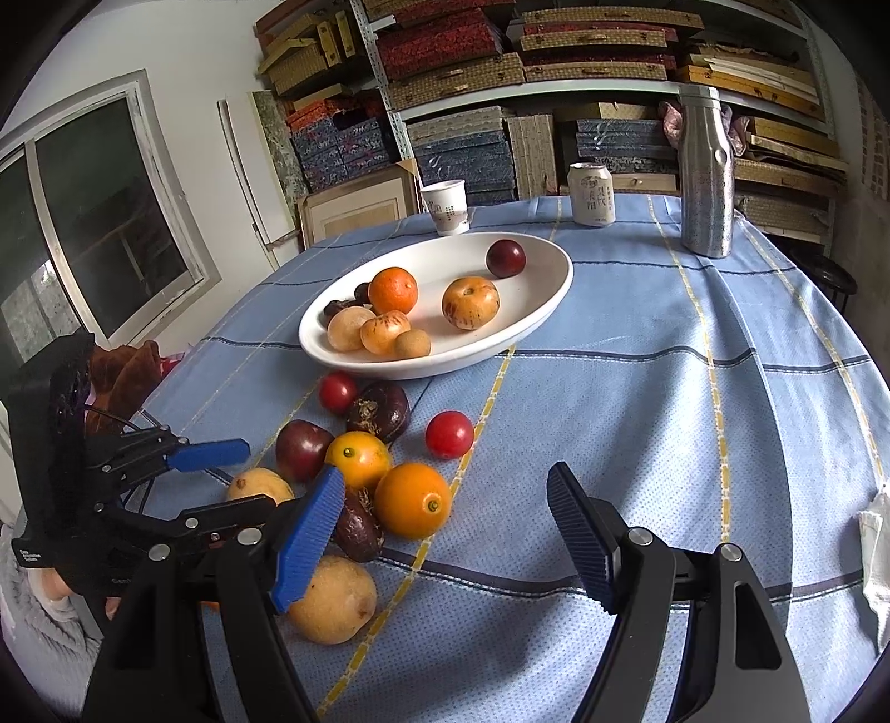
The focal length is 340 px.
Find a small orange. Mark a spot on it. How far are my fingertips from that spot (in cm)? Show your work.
Where the fingertips would meet: at (450, 473), depth ≈ 12.9 cm
Small orange: at (412, 500), depth ≈ 14.3 cm
Ahead = object depth - fingertip depth = 14.3 - 12.9 = 1.4 cm
Right of the fingertips ≈ -1.6 cm
Down from the fingertips ≈ 1.7 cm
Total distance = √(ahead² + right² + down²) = √(1.4² + (-1.6)² + 1.7²) = 2.7 cm
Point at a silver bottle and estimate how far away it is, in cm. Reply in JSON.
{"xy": [700, 217], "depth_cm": 28.5}
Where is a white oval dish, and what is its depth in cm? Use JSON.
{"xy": [529, 297], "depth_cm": 29.5}
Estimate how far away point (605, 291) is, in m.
0.289
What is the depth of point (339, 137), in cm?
126.7
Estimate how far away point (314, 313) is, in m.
0.323
